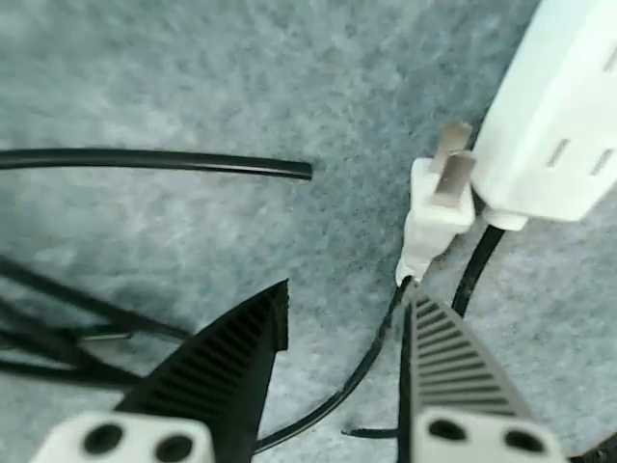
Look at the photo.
estimated depth of the outlet block @ (560, 116): 90mm
estimated depth of the loose plug @ (439, 207): 107mm
estimated depth of the point at (84, 340): 140mm
estimated depth of the point at (515, 246): 135mm
estimated depth of the point at (110, 20): 92mm
estimated depth of the point at (99, 326): 141mm
the point at (310, 239) z-depth: 128mm
line length the outlet block @ (560, 116) to the loose plug @ (439, 207): 32mm
